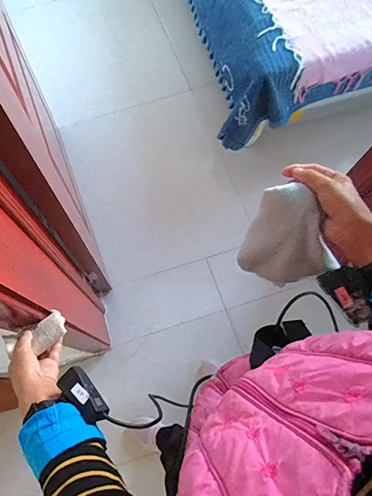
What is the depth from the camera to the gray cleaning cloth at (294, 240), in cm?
52.6
